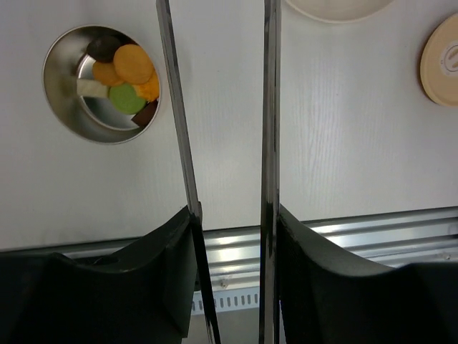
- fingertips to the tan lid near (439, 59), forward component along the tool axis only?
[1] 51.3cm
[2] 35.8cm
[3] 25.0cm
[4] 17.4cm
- 3
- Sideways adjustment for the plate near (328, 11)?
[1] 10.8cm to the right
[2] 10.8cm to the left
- 1
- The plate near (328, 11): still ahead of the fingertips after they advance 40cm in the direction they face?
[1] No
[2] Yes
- 1
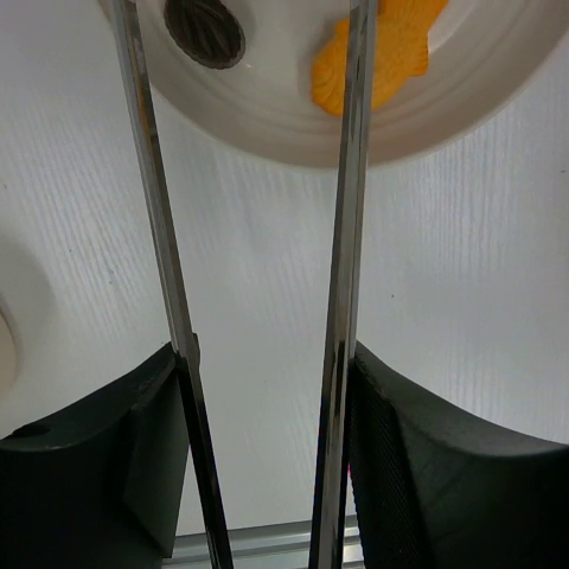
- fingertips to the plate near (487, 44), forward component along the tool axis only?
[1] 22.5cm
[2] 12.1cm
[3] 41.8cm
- 2
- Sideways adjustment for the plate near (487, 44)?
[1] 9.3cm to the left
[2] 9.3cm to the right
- 2
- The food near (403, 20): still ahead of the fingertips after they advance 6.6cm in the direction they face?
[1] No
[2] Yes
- 2
